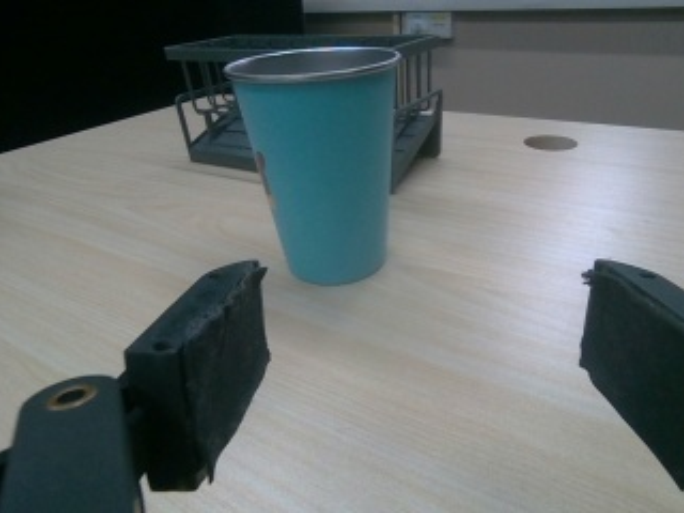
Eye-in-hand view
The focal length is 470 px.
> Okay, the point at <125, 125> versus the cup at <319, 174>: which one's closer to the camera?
cup at <319, 174>
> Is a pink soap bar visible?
no
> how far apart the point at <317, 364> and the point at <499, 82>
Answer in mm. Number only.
1655
